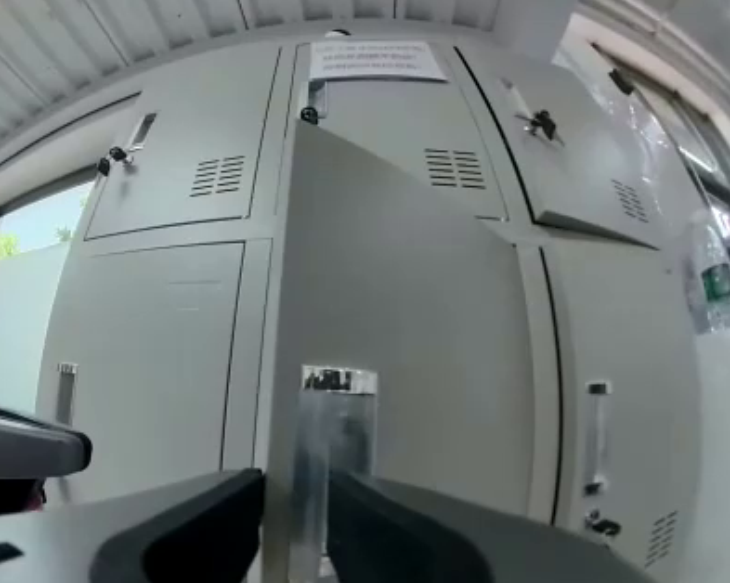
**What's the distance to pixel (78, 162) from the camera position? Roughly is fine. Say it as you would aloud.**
one hundred twenty-four centimetres

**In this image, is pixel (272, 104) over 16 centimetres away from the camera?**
yes

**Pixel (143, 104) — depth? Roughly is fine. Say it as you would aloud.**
thirty-nine centimetres

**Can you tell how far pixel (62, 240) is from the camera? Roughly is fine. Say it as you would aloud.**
one hundred sixteen centimetres

